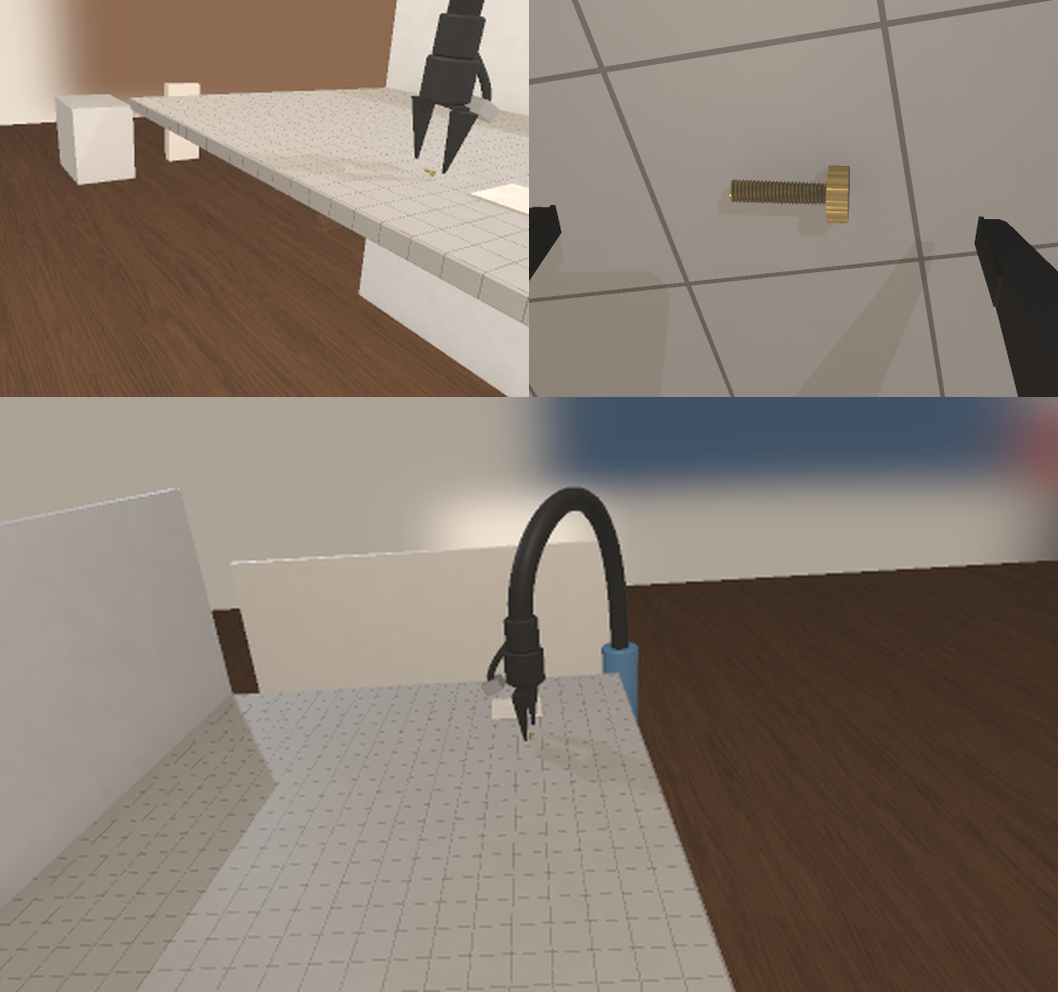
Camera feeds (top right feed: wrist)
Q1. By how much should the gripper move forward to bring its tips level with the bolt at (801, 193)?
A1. Around 8 millimeters to go.

